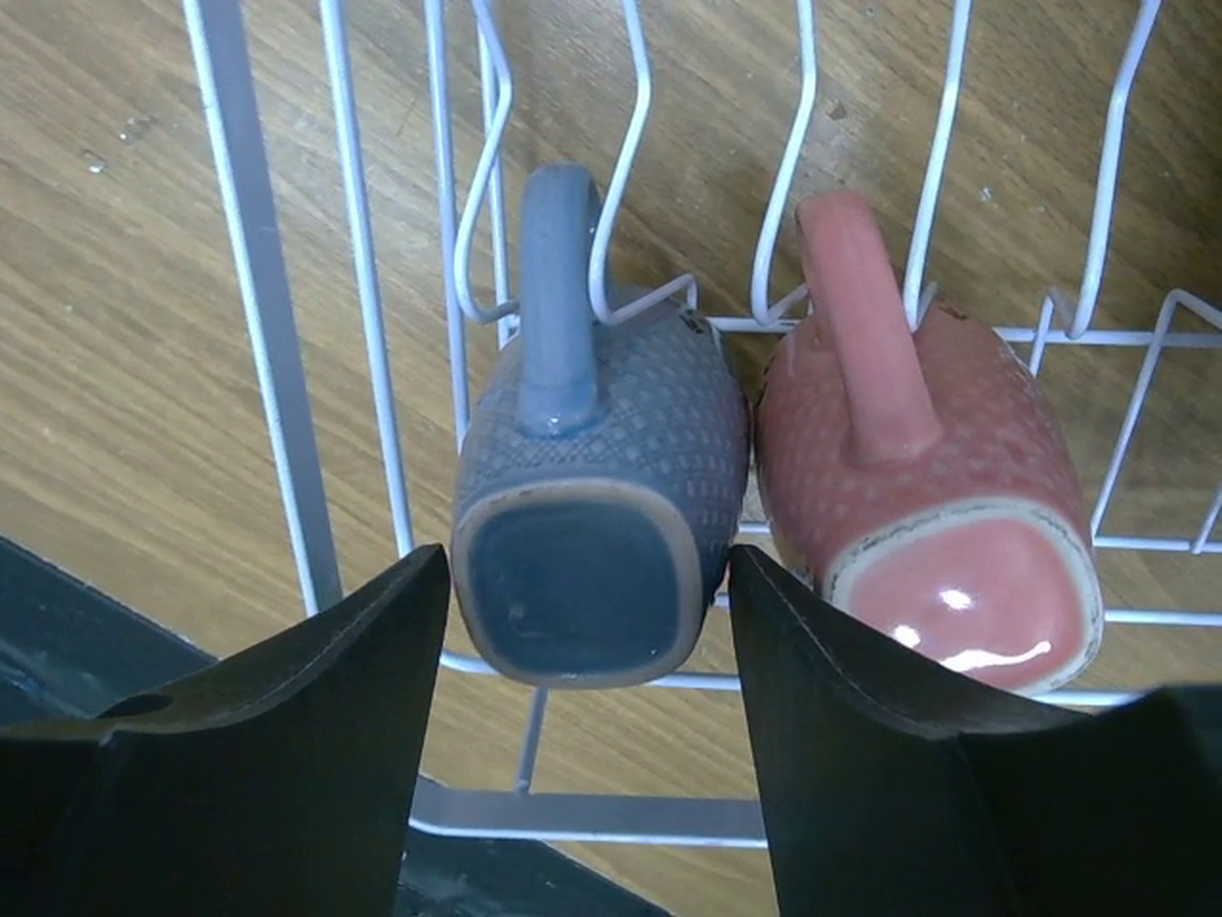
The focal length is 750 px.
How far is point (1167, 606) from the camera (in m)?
0.253
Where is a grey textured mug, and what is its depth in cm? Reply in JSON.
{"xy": [604, 447], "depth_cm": 12.4}
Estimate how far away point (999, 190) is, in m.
0.199
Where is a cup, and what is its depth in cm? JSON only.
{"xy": [919, 478], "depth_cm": 12.1}
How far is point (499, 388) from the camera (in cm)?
14.3
